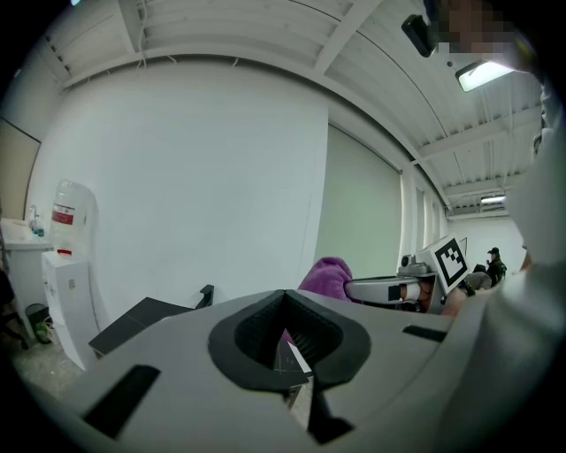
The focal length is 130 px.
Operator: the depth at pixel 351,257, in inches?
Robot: 49.4 inches
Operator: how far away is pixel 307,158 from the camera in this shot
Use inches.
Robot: 36.1 inches
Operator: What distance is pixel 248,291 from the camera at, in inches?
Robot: 29.3 inches
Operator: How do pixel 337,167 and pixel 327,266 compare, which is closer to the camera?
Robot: pixel 327,266
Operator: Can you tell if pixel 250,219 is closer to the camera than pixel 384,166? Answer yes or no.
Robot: yes
